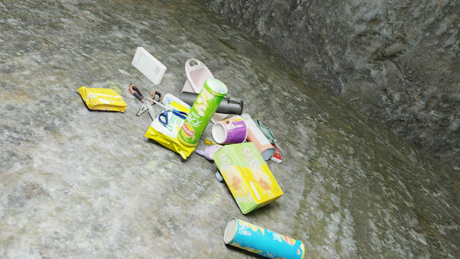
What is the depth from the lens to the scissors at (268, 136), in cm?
141.2
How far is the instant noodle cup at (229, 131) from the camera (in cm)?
124.3
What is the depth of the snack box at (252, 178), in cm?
104.9
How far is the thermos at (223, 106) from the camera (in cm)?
127.6
